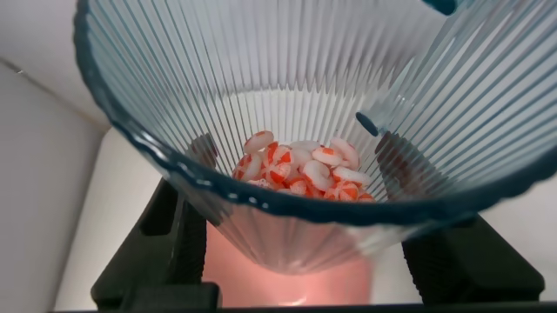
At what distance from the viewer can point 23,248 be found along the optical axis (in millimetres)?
321

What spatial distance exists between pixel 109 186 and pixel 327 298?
1.101 feet

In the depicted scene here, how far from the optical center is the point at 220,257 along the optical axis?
10.54 inches

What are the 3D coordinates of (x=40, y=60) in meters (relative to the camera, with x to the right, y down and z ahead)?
(-0.299, -0.122, 0.357)

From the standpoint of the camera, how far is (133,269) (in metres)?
0.068

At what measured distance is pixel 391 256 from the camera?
0.259 m

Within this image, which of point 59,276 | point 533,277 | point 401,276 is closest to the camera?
point 533,277

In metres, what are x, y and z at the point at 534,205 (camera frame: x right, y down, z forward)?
(0.231, 0.044, 0.245)

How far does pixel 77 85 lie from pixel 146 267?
0.432 metres

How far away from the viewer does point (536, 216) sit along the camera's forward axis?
24.1 cm

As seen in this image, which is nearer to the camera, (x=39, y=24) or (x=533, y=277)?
(x=533, y=277)

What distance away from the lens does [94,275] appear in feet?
1.121

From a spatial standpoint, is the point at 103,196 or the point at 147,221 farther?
the point at 103,196

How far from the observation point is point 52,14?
30.7cm

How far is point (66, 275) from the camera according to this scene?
13.93 inches

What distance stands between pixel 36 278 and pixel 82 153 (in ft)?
0.593

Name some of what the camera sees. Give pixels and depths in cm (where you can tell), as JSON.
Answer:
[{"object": "pink bowl", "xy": [287, 283], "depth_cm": 26.0}, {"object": "cup", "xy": [287, 113]}]

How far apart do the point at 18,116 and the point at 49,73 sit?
6.9 centimetres
